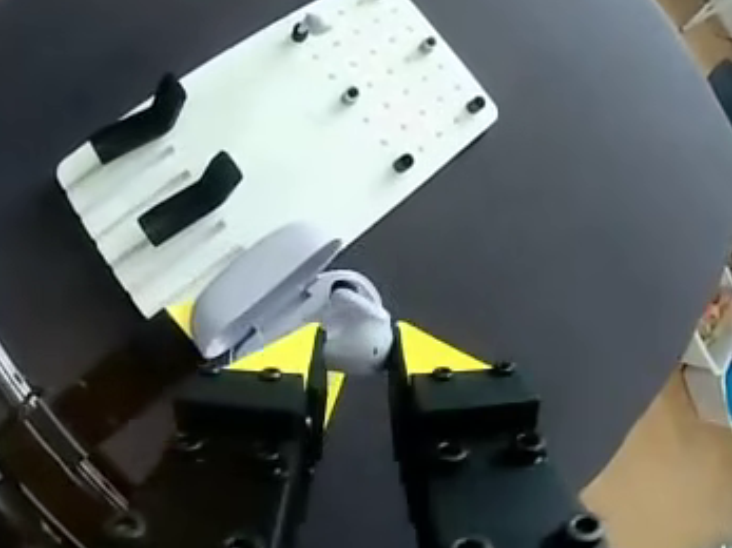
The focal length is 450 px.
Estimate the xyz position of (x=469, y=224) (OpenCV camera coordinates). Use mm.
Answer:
(77, -35, 325)

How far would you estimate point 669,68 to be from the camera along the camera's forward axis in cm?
41.4

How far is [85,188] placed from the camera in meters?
0.25

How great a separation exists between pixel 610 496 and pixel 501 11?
4.780 feet

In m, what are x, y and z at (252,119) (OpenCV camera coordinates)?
(-0.076, -0.100, 0.276)

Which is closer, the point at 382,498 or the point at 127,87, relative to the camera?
the point at 127,87

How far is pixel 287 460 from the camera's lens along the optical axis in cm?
7.7

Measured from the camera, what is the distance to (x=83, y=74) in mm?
247

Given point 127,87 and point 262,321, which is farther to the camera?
point 127,87

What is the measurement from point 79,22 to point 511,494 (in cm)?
36.8

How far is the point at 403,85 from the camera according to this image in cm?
30.6

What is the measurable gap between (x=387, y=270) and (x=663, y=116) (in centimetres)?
37.4

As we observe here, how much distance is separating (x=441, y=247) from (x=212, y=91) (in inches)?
7.66

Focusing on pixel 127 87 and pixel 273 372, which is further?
pixel 127 87

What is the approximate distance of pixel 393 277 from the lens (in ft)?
1.01

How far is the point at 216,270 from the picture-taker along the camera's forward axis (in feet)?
0.89

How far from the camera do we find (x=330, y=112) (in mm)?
291

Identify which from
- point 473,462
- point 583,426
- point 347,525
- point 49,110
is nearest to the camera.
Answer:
point 473,462

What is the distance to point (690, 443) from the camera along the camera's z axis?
129.0cm

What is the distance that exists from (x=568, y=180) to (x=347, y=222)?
202mm

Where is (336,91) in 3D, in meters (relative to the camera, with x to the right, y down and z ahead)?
(-0.021, -0.127, 0.292)

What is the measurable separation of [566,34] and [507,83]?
0.11 m

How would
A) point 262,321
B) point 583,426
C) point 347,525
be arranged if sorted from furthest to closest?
point 583,426 → point 347,525 → point 262,321
